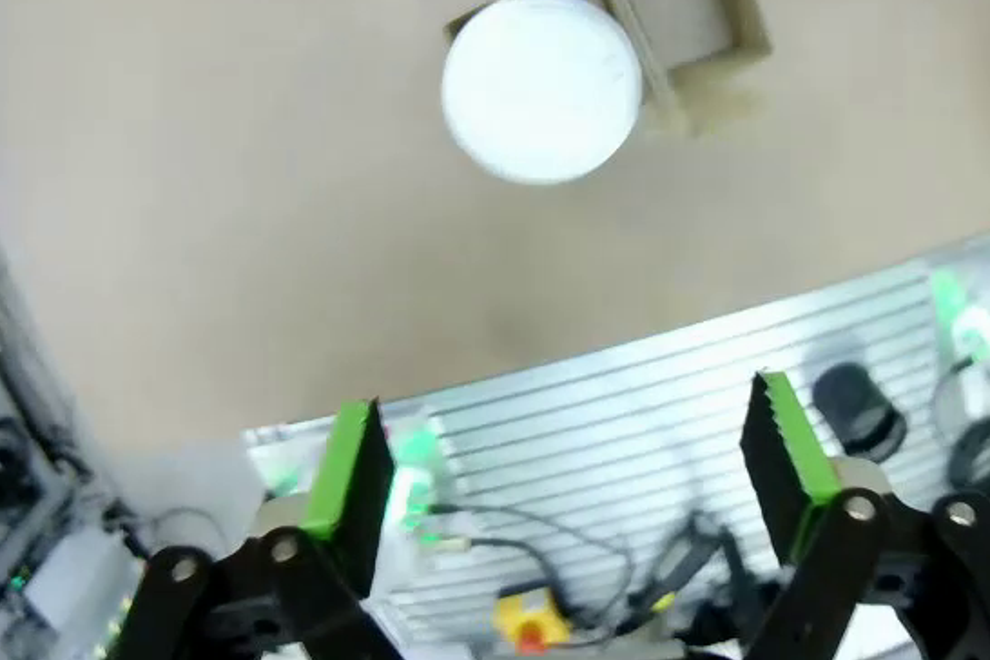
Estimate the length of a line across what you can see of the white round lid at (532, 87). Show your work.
Real span ≈ 9.1 cm
Edges: (443, 87), (640, 87)
Span in pixels = 640 - 443 = 197 px
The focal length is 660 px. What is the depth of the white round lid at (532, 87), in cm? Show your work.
Distance from the camera = focal length · real span / span in pixels = 660 · 9.1 / 197 = 30.5 cm
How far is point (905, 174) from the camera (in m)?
0.474
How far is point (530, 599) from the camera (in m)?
0.765
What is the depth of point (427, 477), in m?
0.735
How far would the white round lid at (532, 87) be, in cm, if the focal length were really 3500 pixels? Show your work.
Distance from the camera = focal length · real span / span in pixels = 3500 · 9.1 / 197 = 161.7 cm
